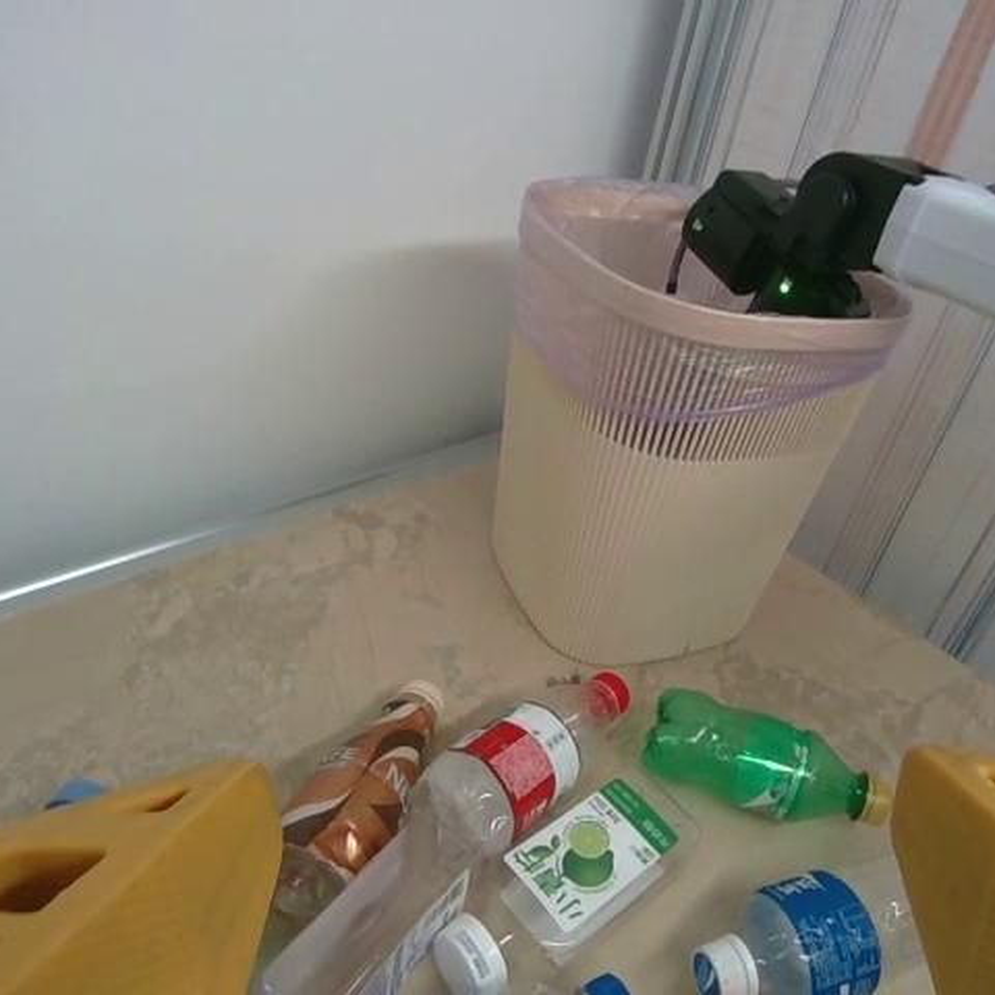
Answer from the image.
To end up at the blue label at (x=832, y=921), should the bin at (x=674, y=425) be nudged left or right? right
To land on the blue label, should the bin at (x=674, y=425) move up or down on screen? down
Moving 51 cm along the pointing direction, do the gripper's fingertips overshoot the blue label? yes
